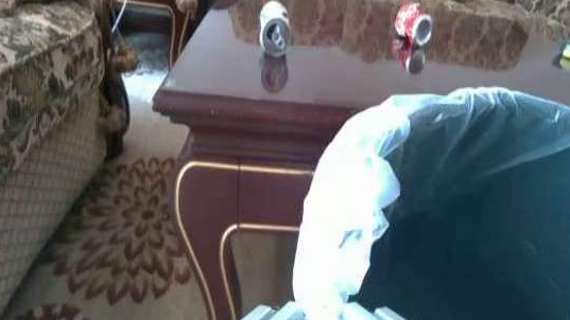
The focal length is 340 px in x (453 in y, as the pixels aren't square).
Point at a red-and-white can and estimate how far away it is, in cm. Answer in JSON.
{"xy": [412, 21], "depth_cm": 81.6}
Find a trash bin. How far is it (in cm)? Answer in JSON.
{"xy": [503, 253], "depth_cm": 24.1}
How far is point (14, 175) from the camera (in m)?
0.775
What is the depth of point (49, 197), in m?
0.912
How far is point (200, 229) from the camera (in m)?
0.636
